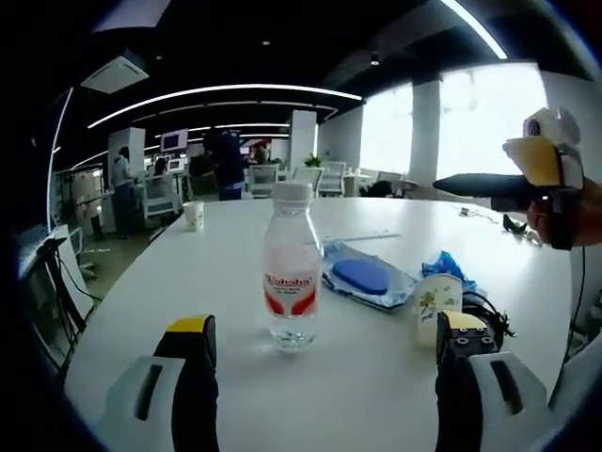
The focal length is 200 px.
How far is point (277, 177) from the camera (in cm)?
300.7
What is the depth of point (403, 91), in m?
2.816
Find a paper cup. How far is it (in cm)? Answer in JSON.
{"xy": [195, 207], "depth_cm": 50.9}
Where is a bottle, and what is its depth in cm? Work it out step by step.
Location: (293, 251)
Endpoints: (263, 265), (321, 265)
Span in pixels = 321 - 263 = 58 px
Actual span ≈ 4.7 cm
Distance = focal length × actual span / span in pixels = 200 × 4.7 / 58 = 16.2 cm
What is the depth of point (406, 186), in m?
2.732
